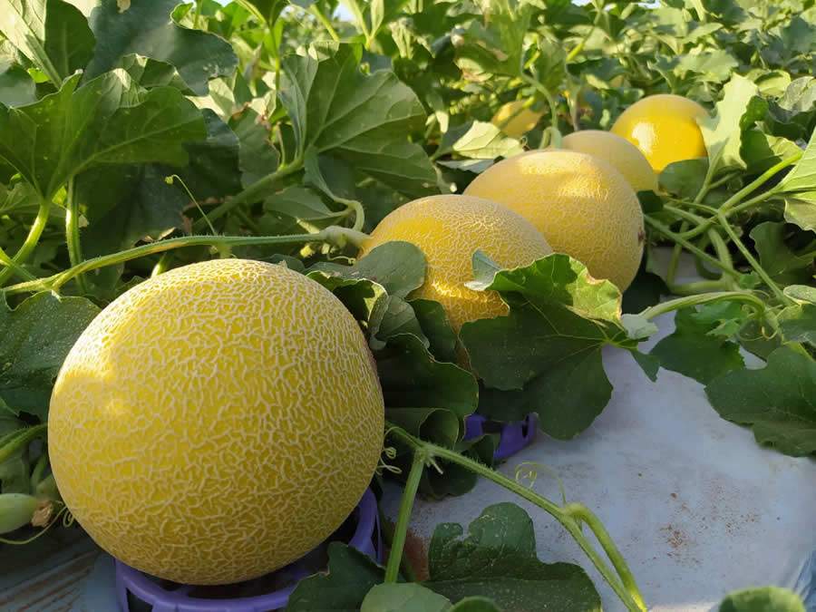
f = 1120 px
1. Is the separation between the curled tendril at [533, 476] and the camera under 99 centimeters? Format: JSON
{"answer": true}
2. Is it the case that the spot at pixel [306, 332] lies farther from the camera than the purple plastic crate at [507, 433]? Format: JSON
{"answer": false}
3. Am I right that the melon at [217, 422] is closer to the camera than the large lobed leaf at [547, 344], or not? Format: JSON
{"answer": true}
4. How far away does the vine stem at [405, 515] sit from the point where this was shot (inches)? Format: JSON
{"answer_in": 24}
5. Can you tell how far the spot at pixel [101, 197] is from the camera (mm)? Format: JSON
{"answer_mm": 764}
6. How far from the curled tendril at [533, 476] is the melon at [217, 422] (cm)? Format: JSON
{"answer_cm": 25}
